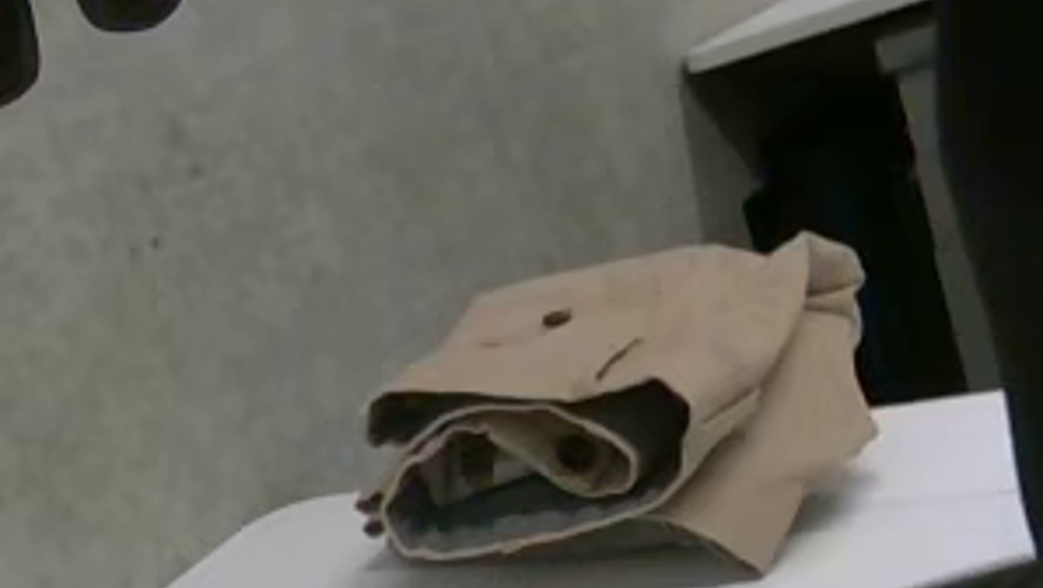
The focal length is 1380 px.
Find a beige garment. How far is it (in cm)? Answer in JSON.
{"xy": [673, 390], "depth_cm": 57.6}
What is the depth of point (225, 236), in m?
1.019
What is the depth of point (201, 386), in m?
0.981
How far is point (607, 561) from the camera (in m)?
0.684
